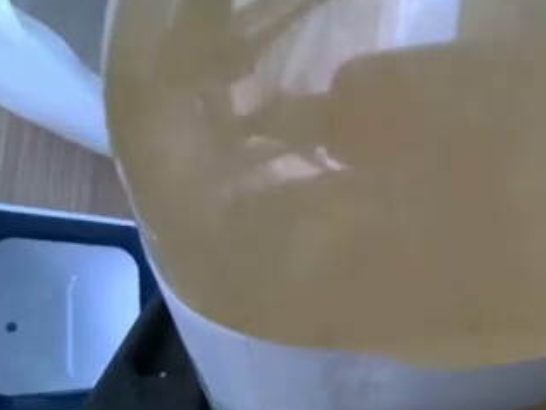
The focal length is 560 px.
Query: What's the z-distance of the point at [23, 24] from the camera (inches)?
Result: About 10.2 inches.
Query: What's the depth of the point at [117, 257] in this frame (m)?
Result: About 0.279 meters.
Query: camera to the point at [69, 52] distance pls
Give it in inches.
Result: About 10.6 inches.
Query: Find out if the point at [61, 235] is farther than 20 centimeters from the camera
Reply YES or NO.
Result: YES.
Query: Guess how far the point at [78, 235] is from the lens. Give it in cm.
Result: About 26.7 centimeters.
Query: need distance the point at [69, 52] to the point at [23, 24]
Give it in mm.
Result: About 21 millimeters.
